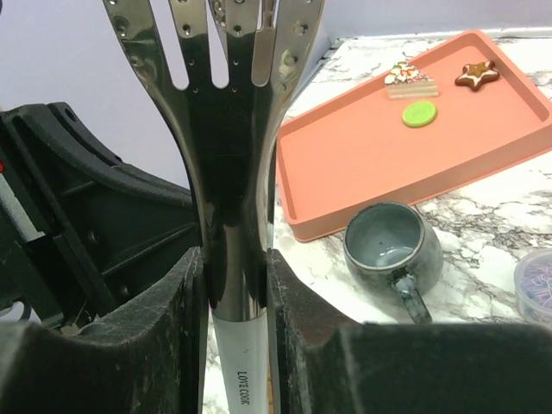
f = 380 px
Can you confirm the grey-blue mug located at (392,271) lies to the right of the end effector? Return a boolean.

True

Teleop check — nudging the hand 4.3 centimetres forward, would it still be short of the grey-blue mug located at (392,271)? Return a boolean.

True

